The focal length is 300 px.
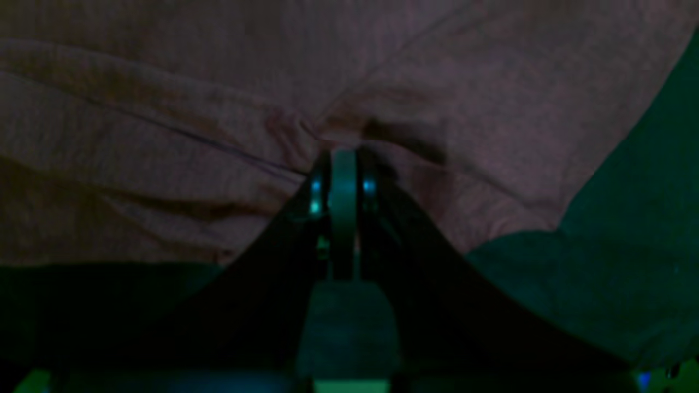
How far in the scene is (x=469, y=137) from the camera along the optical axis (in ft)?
0.474

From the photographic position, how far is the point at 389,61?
13.6 centimetres

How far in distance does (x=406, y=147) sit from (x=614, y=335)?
0.181 metres

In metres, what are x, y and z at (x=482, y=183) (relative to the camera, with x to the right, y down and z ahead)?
(0.068, -0.007, 0.153)

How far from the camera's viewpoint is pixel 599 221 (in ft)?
0.537

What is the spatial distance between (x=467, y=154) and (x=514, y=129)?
24mm

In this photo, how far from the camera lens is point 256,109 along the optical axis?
0.146 metres

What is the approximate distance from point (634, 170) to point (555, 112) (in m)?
0.058

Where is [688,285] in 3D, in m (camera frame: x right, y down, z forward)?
(0.202, 0.053, 0.174)

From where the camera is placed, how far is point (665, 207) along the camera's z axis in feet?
0.521

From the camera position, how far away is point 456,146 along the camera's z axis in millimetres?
146

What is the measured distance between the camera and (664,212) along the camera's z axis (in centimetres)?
16.0

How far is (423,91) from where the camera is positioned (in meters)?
0.139

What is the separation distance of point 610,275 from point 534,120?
110 millimetres
